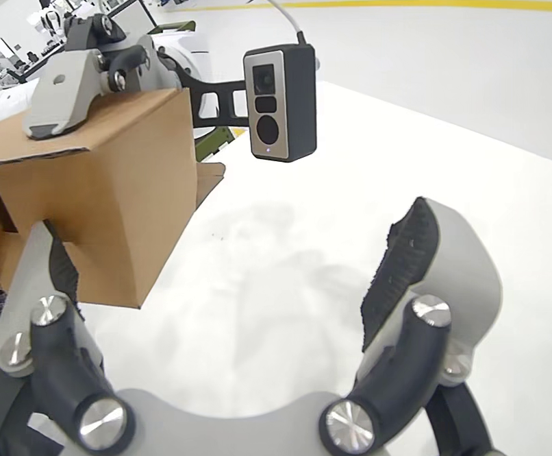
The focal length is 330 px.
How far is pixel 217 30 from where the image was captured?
3.74 m

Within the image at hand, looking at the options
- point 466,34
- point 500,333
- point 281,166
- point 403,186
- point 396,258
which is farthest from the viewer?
point 466,34

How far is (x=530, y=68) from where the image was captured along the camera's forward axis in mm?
1332

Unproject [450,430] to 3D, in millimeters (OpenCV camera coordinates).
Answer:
(39, 45, 78)

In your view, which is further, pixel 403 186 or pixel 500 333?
pixel 403 186

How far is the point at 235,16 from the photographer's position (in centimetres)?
382.7

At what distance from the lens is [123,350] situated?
1.517 feet

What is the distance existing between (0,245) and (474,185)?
1.405ft

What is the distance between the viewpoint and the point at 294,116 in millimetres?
185

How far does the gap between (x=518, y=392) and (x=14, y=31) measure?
7147 millimetres

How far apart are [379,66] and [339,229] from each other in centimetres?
175.8

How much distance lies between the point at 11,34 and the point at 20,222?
7.00 m

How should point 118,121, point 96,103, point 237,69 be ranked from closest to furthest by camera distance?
point 118,121 → point 96,103 → point 237,69

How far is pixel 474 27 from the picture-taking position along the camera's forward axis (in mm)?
1664

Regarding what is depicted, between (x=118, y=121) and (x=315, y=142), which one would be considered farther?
(x=315, y=142)

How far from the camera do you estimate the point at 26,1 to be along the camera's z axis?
4520 millimetres

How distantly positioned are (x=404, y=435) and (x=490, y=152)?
1.044 ft

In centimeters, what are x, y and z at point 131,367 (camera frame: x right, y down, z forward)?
(-19.8, 18.9, 43.8)

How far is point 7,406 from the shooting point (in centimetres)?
6.4

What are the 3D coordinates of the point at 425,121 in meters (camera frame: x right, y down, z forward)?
(0.211, -0.152, 0.471)

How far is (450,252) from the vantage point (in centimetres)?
8.5

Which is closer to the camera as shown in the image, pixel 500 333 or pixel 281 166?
pixel 500 333

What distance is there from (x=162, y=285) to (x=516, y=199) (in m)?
0.47
